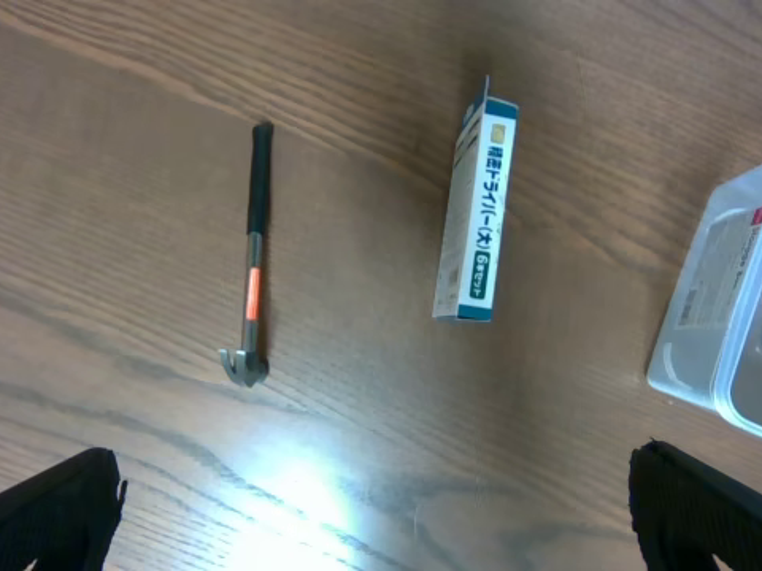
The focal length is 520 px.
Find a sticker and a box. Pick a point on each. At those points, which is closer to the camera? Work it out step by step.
Sticker: at (734, 232), depth ≈ 33.9 cm
Box: at (484, 149), depth ≈ 30.7 cm
Comparison: 30.7 < 33.9
Closer to the camera: box
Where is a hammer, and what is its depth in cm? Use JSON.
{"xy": [243, 365], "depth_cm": 32.2}
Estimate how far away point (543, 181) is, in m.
0.386
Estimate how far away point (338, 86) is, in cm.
38.7
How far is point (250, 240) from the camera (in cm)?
35.6
